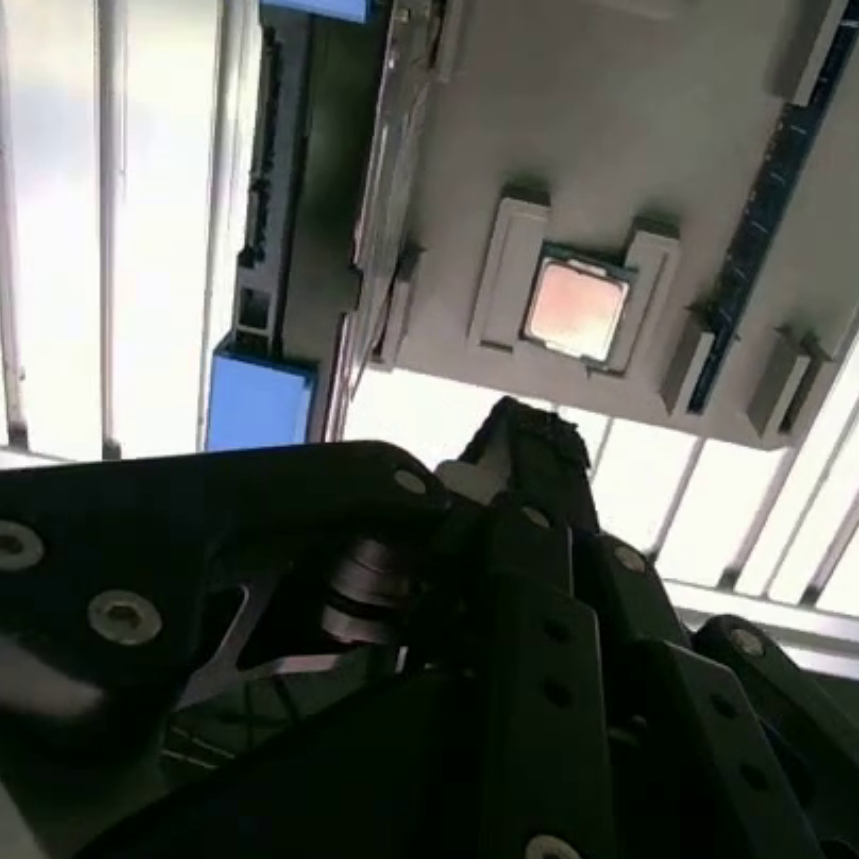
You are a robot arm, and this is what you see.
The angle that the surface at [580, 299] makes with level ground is 10°.
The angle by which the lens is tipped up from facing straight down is 27°.
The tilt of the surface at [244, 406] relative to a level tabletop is 2°.
